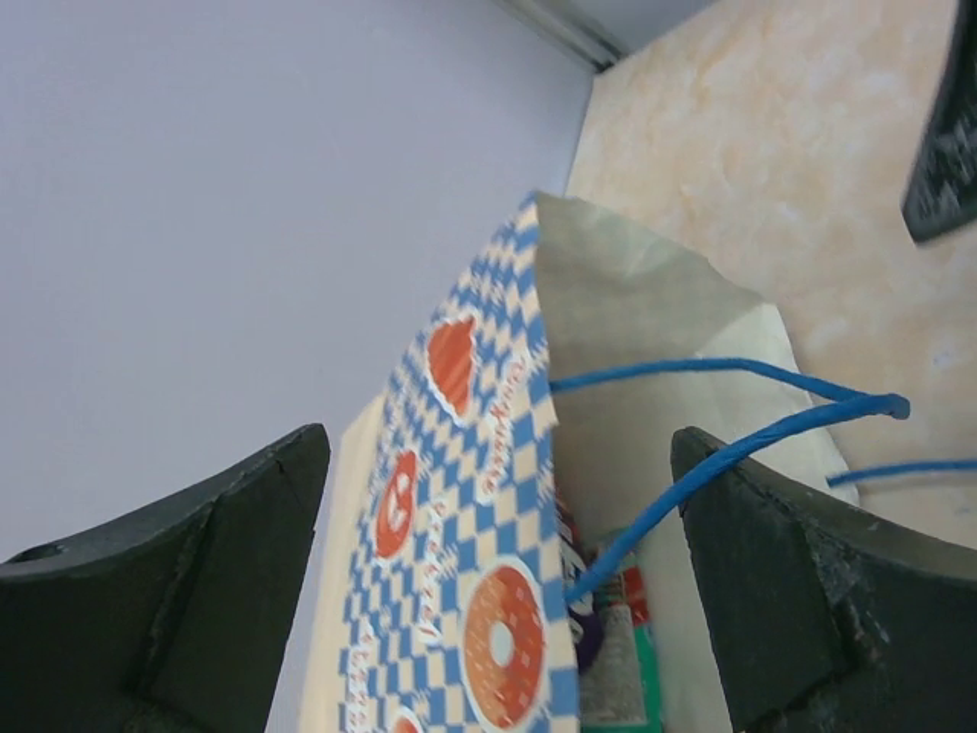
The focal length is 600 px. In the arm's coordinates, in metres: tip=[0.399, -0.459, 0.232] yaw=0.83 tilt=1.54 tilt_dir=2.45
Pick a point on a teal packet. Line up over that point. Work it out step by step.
Teal packet: at (619, 687)
Where the gripper would land: (938, 584)
Error right in the image: about -0.164 m
Error up in the image: about -0.019 m
Image right, in the arm's axes = (cos(yaw), sin(yaw)) = (cos(0.83), sin(0.83)) = (0.675, 0.738)
Image up, in the arm's axes = (-sin(yaw), cos(yaw)) = (-0.738, 0.675)
Move = error right * image right + error up * image up = -0.164 * (0.675, 0.738) + (-0.019) * (-0.738, 0.675) = (-0.097, -0.134) m
Goal = tip + move = (0.399, -0.459) + (-0.097, -0.134) = (0.302, -0.593) m
Distance to move = sqrt((-0.097)^2 + (-0.134)^2) = 0.165 m
Lined up before the move (within 0.02 m)? 0.165 >= 0.02, so no
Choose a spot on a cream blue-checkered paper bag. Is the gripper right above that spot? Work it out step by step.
Cream blue-checkered paper bag: at (443, 634)
Where the gripper would land: (938, 584)
Error right in the image: about -0.094 m
Error up in the image: about -0.023 m
Image right, in the arm's axes = (cos(yaw), sin(yaw)) = (cos(0.83), sin(0.83)) = (0.675, 0.738)
Image up, in the arm's axes = (-sin(yaw), cos(yaw)) = (-0.738, 0.675)
Move = error right * image right + error up * image up = -0.094 * (0.675, 0.738) + (-0.023) * (-0.738, 0.675) = (-0.046, -0.085) m
Goal = tip + move = (0.399, -0.459) + (-0.046, -0.085) = (0.353, -0.544) m
Distance to move = sqrt((-0.046)^2 + (-0.085)^2) = 0.097 m
Lined up (within 0.02 m)? 0.097 >= 0.02, so no
